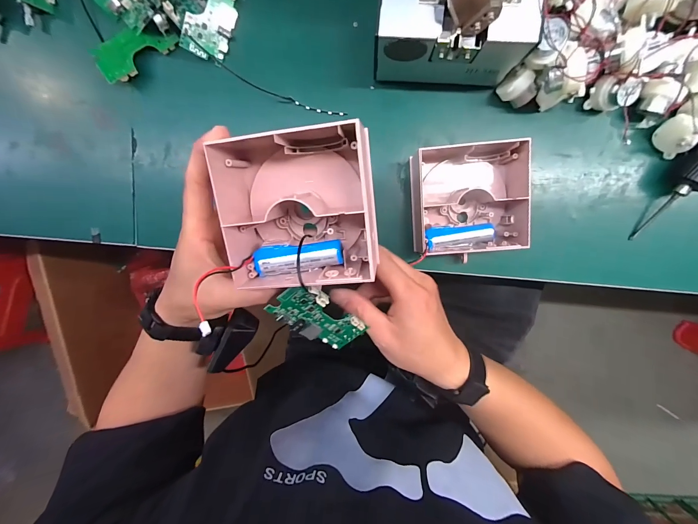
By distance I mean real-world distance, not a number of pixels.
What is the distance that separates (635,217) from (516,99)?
0.182 m

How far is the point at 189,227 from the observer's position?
221 mm

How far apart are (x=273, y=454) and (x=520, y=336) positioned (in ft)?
1.255

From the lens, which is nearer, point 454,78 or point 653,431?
point 454,78

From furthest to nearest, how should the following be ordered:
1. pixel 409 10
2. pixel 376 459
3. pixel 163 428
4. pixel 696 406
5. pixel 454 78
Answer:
pixel 696 406, pixel 163 428, pixel 454 78, pixel 376 459, pixel 409 10

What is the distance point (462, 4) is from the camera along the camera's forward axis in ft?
0.701

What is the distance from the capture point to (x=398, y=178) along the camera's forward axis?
1.068 ft

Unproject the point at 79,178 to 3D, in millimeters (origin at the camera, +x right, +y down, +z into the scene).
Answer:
(-663, -205, 735)

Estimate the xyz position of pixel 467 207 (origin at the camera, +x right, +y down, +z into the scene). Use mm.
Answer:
(124, -58, 313)

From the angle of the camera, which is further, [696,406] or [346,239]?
[696,406]

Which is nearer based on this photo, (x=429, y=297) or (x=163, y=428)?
(x=429, y=297)

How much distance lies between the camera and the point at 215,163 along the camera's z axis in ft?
0.642

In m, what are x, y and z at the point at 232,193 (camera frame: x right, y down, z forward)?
(-0.083, -0.049, 0.213)

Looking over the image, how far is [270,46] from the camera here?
312 millimetres

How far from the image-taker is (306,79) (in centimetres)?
31.5

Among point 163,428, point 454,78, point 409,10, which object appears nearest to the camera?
point 409,10

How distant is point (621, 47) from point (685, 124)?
0.094 metres

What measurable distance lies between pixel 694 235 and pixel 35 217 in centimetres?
131.9

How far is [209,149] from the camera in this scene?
190mm

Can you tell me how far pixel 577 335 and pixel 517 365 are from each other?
22.4cm

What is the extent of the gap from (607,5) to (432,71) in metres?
0.139

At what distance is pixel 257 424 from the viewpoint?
27.3 centimetres

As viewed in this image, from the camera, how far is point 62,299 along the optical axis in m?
0.816
